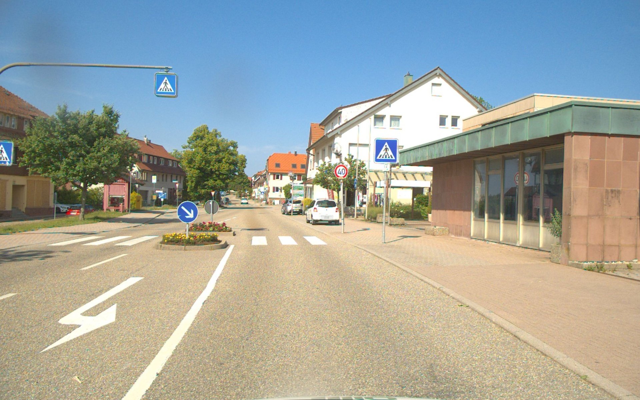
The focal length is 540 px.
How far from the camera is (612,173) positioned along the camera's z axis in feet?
40.0

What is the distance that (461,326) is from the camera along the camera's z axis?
6.53 meters

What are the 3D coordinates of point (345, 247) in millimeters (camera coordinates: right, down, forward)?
(642, 1507, 16827)

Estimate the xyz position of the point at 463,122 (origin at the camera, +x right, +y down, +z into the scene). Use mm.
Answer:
(10888, -5621, 42487)

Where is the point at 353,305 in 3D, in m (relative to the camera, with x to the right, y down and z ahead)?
(0.41, 1.49, 7.77)

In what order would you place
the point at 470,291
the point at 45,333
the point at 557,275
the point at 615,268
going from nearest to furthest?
1. the point at 45,333
2. the point at 470,291
3. the point at 557,275
4. the point at 615,268

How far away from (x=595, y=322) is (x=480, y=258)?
689 centimetres

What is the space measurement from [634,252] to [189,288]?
9889 millimetres

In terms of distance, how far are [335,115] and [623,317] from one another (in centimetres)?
4465

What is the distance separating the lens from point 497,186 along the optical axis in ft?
63.0

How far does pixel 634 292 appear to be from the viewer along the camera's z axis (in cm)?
875

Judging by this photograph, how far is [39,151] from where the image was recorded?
27267 mm

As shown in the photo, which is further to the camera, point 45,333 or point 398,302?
point 398,302

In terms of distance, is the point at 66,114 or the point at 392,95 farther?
the point at 392,95

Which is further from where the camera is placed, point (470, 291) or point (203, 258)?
point (203, 258)

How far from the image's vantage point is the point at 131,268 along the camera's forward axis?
11480mm

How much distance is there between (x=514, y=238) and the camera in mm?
16929

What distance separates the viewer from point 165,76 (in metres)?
20.3

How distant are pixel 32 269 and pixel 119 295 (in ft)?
13.9

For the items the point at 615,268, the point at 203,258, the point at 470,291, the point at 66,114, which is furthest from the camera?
the point at 66,114

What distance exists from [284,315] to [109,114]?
26.7 metres

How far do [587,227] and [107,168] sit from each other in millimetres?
24156

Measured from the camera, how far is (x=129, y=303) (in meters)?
7.76
